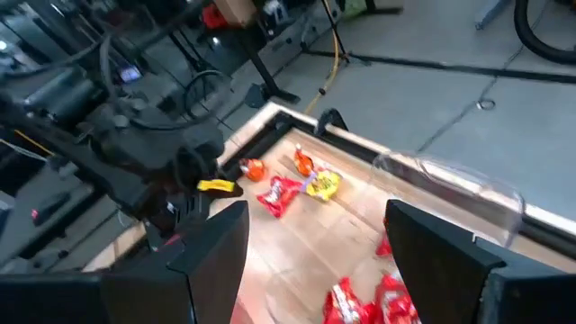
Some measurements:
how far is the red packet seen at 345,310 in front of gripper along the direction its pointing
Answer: 15.8 cm
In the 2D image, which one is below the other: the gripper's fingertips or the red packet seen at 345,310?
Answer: The red packet seen at 345,310
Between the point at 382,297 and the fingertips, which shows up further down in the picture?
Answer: The point at 382,297
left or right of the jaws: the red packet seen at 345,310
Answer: Right
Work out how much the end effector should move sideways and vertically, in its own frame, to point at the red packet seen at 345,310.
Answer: Right 4.8 cm and down 22.2 cm
